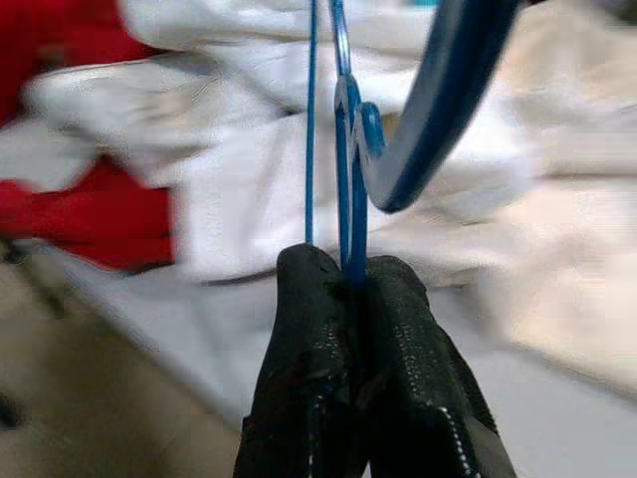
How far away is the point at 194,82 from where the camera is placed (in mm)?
232

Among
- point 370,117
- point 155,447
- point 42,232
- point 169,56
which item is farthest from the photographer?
point 155,447

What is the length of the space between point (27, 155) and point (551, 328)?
338 millimetres

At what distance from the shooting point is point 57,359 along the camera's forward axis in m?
0.86

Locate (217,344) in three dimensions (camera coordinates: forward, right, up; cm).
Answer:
(19.5, -5.0, -5.2)

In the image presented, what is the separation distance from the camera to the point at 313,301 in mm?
71

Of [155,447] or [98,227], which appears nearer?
[98,227]

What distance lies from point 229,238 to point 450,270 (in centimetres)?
10.7

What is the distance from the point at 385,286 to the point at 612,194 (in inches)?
9.45

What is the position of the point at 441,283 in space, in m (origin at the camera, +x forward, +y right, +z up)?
(0.212, 0.063, -0.024)

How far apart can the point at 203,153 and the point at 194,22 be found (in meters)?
0.10

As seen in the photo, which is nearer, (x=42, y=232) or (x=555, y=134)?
(x=42, y=232)

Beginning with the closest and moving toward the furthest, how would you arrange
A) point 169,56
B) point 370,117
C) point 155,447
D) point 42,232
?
point 370,117
point 42,232
point 169,56
point 155,447

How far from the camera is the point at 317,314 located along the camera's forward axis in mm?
68

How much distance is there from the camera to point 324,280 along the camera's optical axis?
3.09 inches

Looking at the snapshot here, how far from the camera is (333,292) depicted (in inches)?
2.98

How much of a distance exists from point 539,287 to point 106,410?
919mm

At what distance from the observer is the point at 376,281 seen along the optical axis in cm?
7.9

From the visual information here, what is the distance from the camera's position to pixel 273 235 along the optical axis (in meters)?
0.18

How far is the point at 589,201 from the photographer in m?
0.24

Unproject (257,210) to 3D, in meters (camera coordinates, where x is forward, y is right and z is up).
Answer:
(0.186, -0.029, 0.012)

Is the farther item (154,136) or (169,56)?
(169,56)

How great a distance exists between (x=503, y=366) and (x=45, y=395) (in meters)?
1.02
